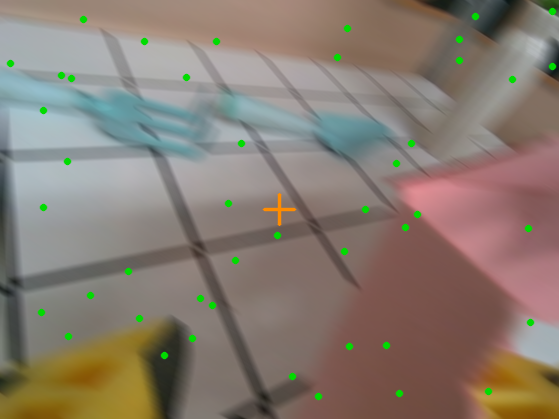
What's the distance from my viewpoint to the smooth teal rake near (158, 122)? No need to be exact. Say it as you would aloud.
Twenty-nine centimetres.
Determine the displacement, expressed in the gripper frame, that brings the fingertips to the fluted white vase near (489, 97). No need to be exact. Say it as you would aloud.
Right twenty-four centimetres / up two centimetres / forward thirty-four centimetres.
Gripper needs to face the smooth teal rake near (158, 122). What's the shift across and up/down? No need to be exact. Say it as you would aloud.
Left ten centimetres / up one centimetre.
